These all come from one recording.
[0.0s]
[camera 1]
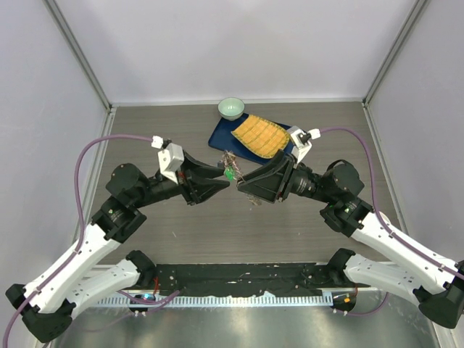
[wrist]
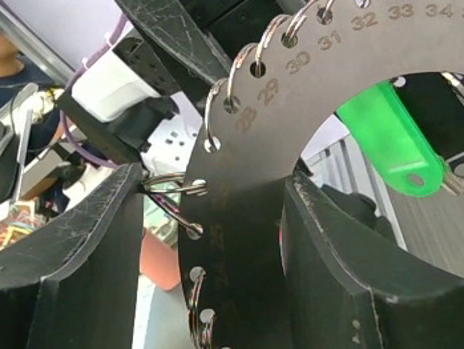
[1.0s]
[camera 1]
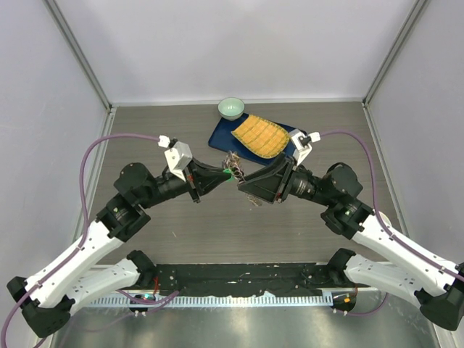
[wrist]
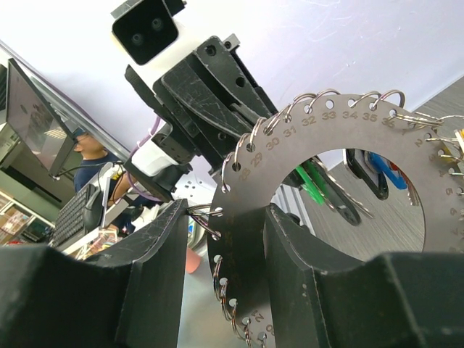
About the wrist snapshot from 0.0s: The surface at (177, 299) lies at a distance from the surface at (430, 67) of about 81 centimeters.
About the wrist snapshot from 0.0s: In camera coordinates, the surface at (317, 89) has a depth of 13 centimeters.
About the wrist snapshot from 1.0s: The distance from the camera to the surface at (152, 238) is 9 centimeters.
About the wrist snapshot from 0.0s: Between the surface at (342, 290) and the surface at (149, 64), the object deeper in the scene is the surface at (149, 64).
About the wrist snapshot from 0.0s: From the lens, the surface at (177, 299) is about 90 centimeters away.
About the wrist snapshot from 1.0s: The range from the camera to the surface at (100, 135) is 75 centimeters.
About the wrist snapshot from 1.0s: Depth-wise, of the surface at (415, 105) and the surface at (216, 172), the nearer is the surface at (216, 172).
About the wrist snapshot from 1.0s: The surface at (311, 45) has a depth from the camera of 67 centimeters.
